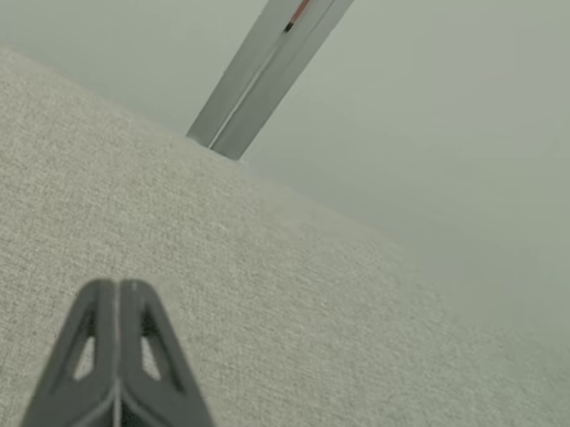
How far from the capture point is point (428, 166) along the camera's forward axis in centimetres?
83.0

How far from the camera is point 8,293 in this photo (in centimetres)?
21.9

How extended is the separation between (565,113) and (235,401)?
676mm

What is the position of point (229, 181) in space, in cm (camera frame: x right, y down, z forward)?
(-3.7, -2.1, 42.2)

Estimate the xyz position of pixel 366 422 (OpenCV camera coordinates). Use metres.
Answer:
(0.035, 0.093, 0.293)

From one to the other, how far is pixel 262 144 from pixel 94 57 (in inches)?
8.88

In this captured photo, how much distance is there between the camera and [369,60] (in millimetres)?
753

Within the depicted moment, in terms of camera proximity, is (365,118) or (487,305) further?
(365,118)

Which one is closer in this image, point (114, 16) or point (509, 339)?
point (509, 339)

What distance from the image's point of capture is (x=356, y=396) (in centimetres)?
30.2

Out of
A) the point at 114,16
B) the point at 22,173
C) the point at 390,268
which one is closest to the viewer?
the point at 22,173

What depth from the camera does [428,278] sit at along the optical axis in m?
0.48

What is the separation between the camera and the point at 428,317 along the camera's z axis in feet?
1.38

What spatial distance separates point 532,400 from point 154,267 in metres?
0.25

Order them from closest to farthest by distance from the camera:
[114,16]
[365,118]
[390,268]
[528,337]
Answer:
[390,268], [528,337], [114,16], [365,118]

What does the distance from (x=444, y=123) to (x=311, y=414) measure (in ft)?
1.92

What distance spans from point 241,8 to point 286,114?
135 mm

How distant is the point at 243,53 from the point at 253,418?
21.48 inches

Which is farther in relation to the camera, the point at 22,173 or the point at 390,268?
the point at 390,268

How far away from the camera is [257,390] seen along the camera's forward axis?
0.26 metres

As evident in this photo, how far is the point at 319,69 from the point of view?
2.460ft

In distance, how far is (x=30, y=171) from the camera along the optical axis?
285 mm

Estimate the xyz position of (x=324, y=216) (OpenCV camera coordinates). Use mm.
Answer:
(25, 2, 470)
